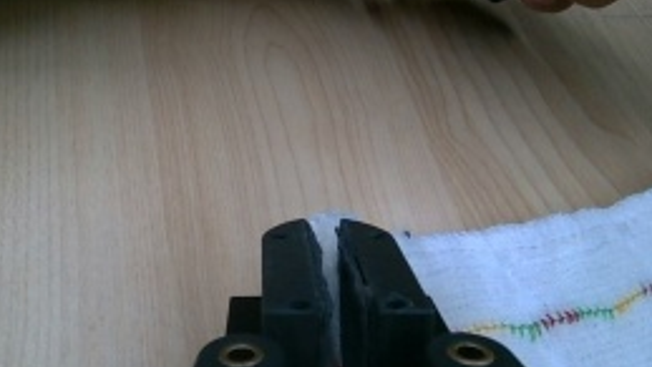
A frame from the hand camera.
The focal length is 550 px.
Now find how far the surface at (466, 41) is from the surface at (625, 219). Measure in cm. roughly 9.1 centimeters
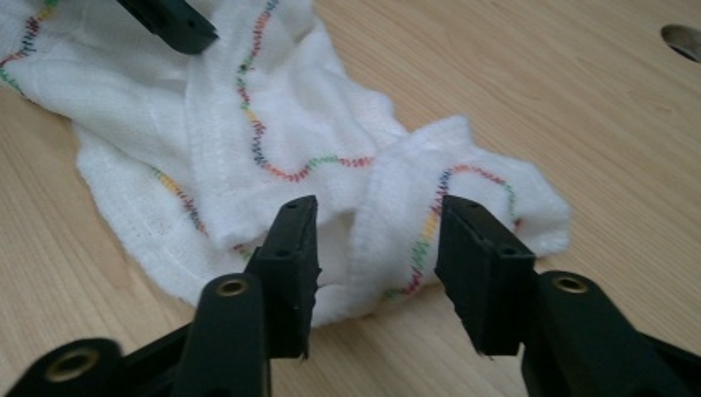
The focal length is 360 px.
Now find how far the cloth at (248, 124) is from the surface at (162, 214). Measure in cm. roughly 4.9 centimeters
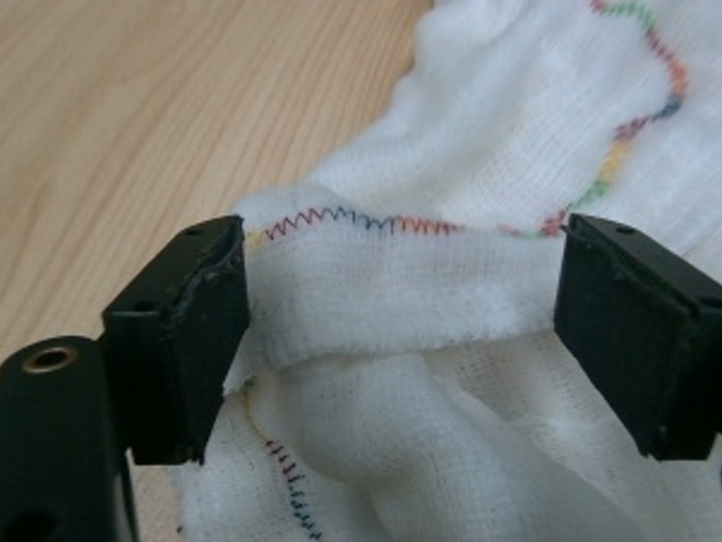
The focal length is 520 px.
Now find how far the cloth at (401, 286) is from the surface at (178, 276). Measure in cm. roughly 4.0 centimeters
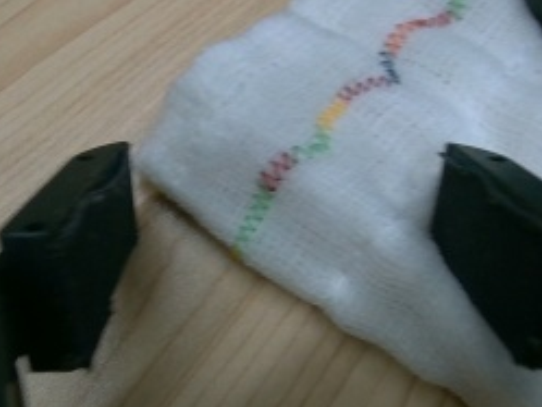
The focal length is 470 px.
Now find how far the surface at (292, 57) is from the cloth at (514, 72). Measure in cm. roughly 5.5 centimeters
